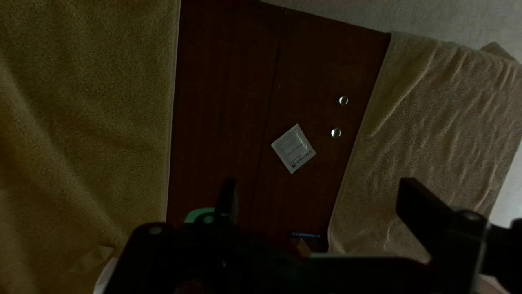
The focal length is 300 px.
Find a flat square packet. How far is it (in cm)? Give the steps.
Location: (294, 148)
Edges: (280, 158), (307, 140)
Size in the image = √((307 − 280)² + (158 − 140)²) = 32 px
Real size ≈ 6.3 cm
Distance = focal length × real size ÷ size in the image = 300 × 6.3 ÷ 32 = 59.1 cm
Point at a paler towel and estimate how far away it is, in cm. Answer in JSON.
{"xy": [440, 122], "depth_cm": 67.4}
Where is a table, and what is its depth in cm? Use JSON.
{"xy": [220, 122], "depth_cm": 50.1}
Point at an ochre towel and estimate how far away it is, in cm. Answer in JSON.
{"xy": [90, 101], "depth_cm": 41.5}
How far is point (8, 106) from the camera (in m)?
0.38
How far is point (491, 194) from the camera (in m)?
0.84
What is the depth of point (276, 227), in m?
0.62
